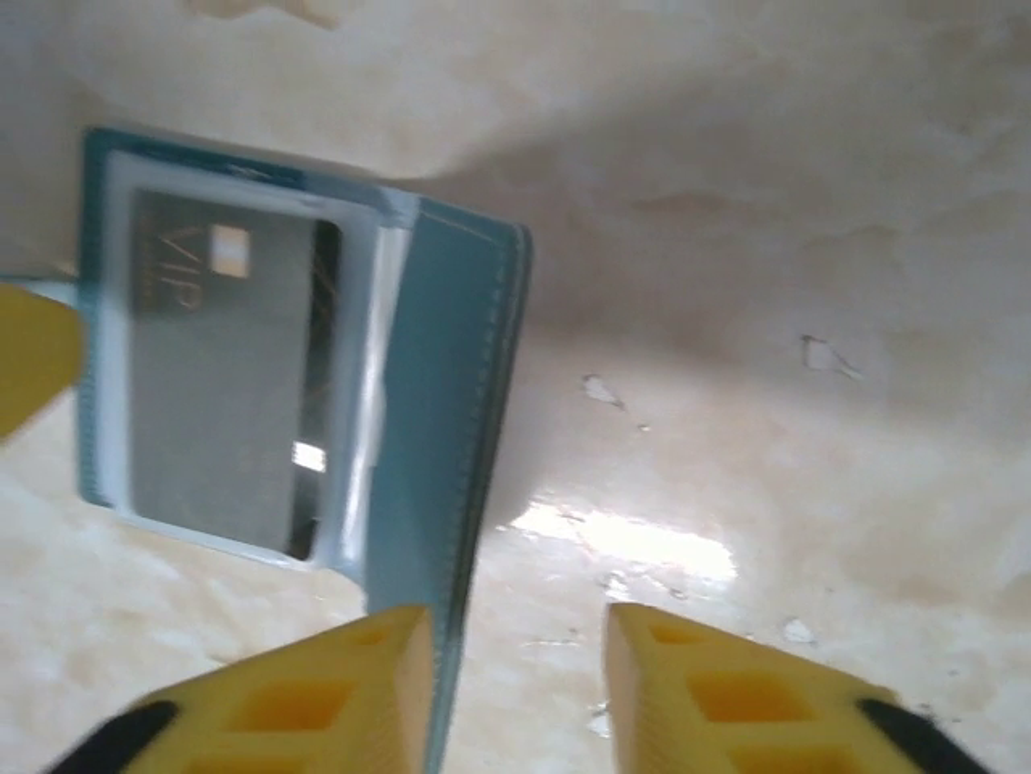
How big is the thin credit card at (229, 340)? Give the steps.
Physical span ≈ 8.6 cm
Edges: (216, 535), (238, 207)
Span in pixels = √((238 − 216)² + (535 − 207)²) = 329 px
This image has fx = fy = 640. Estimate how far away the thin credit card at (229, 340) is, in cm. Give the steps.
Distance from the camera = focal length × physical span / span in pixels = 640 × 8.6 / 329 = 16.7 cm
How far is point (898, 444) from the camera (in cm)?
14.8
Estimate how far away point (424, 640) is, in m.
0.084
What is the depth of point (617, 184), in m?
0.144
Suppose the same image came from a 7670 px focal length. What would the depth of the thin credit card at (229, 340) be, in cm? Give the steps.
Distance from the camera = focal length × physical span / span in pixels = 7670 × 8.6 / 329 = 200.5 cm
